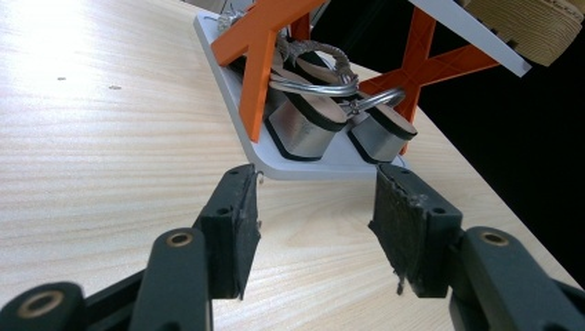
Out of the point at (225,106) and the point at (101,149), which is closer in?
The point at (101,149).
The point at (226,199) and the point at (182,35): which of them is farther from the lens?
The point at (182,35).
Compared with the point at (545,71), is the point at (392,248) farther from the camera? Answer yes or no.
No.
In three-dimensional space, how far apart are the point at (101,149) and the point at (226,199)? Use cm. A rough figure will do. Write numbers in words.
Fifteen centimetres.
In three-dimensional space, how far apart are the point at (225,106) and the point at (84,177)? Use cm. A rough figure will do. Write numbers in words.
Fifteen centimetres.
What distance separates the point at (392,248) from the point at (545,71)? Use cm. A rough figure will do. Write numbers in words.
One hundred twenty-five centimetres.
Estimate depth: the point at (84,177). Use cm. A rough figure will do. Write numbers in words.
Seventeen centimetres.
